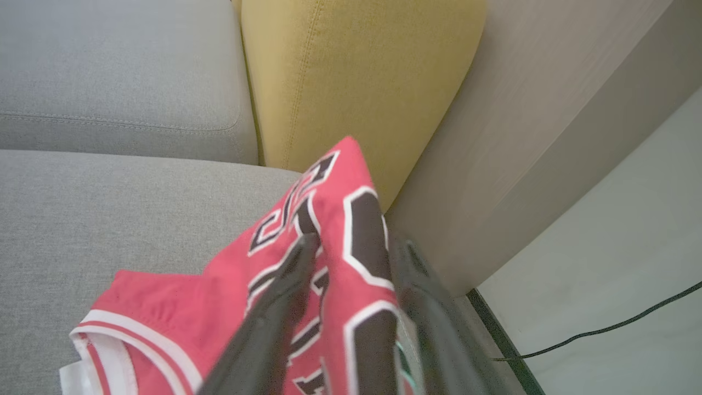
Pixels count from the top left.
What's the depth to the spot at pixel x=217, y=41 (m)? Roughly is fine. Roughly 0.69 metres.
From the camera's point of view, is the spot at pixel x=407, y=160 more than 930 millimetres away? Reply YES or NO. NO.
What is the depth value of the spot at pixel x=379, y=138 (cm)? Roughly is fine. Roughly 48 centimetres.
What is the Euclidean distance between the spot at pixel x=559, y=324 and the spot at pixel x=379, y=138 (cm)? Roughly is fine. Roughly 61 centimetres.
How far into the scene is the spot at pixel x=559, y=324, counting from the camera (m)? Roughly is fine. Roughly 0.63 metres.
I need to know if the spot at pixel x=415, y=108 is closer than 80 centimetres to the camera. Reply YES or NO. YES.
